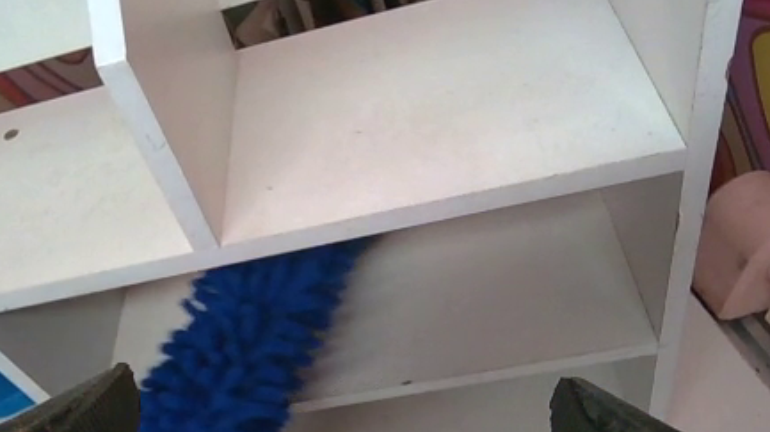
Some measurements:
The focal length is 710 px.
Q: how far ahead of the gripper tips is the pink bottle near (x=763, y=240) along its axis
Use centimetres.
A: 23.2 cm
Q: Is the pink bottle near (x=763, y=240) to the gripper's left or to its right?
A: Right
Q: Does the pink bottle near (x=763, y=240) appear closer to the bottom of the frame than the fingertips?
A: No
